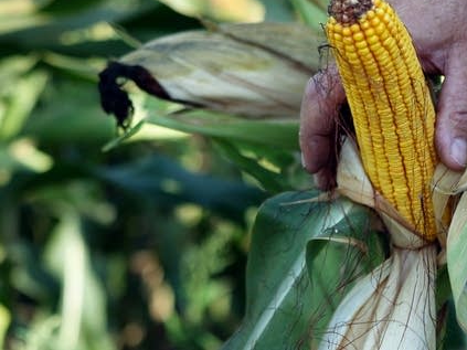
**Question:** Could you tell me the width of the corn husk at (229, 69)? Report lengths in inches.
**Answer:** It's about 2.3 in across.

